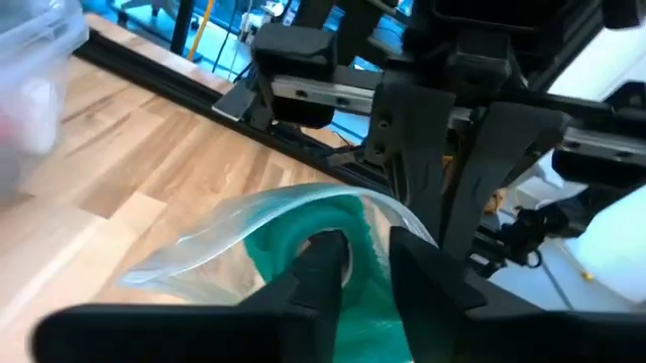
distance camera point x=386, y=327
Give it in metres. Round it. Around 0.11 m.
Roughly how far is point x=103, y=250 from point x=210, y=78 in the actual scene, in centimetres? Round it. That's roughly 51 cm.
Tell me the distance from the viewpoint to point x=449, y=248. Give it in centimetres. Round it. Close to 12 cm.
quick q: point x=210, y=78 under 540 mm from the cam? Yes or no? No.
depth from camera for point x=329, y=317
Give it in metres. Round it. Maybe 0.07 m.
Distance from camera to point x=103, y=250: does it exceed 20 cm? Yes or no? Yes.
